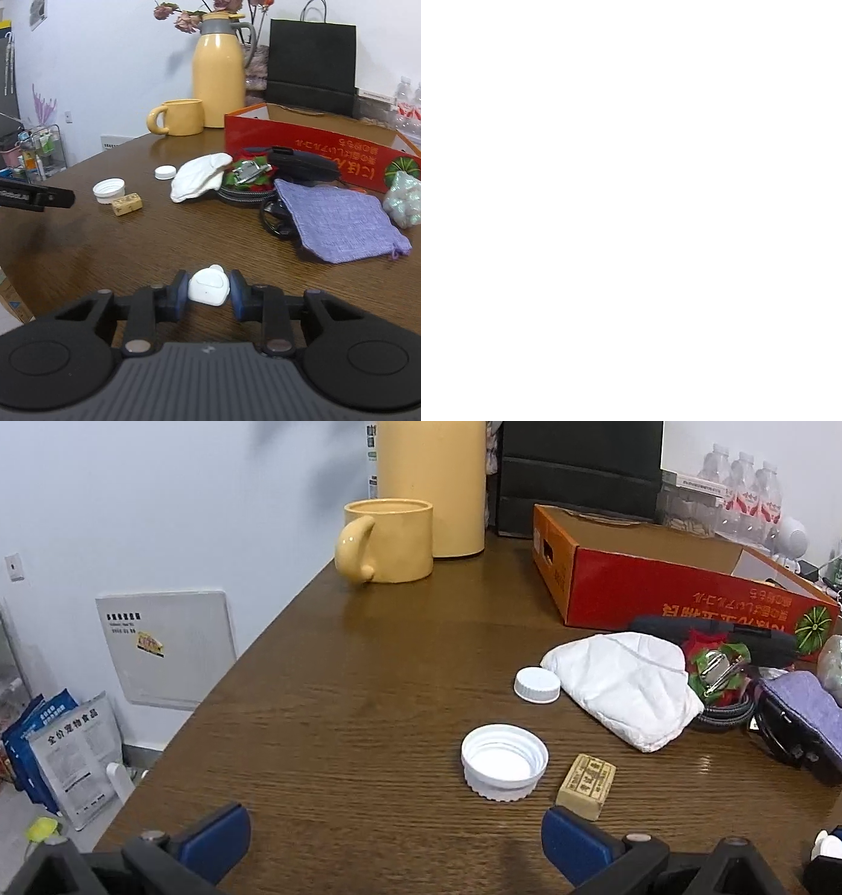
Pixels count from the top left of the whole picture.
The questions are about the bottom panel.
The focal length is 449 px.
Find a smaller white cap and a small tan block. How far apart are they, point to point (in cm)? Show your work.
Smaller white cap: pixel (536, 684), depth ≈ 27.2 cm
Small tan block: pixel (586, 783), depth ≈ 19.6 cm
Difference in the image plane ≈ 5.0 cm
Depth difference = 27.2 − 19.6 = 7.6 cm
Straight-line distance = √(difference in the image plane² + depth difference²) = √(5.0² + 7.6²) = 9.1 cm
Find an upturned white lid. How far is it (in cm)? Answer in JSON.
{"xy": [505, 760], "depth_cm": 20.6}
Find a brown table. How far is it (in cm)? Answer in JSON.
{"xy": [372, 678], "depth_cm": 30.1}
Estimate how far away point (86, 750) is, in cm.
109.4
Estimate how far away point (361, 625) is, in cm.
37.6
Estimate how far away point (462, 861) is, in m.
0.178
